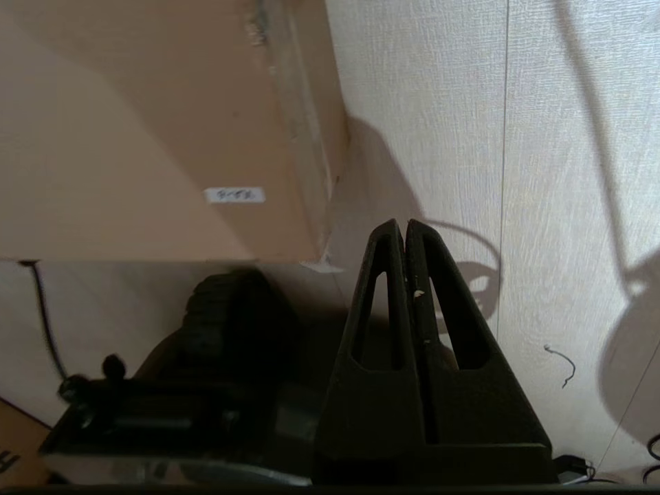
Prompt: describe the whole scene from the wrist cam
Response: A black two-finger gripper points up from the bottom of the frame over a pale, wood-grain surface with thin seams. A large tan box-like object with a small label fills the upper left, and a dark device with a ridged wheel-like part sits in shadow at the lower left. There are some dark cables near the edges, a short bit of thread on the right, and several shadows across the surface.

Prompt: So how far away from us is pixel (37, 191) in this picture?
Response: 12.6 in

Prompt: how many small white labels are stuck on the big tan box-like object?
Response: There is one white label on it, near its lower edge.

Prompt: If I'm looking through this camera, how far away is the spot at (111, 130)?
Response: 10.8 in

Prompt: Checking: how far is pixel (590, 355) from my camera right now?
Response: 21.2 in

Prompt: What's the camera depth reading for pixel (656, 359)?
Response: 20.2 in

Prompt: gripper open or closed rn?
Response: It's closed, or very nearly, with the two fingertips together.

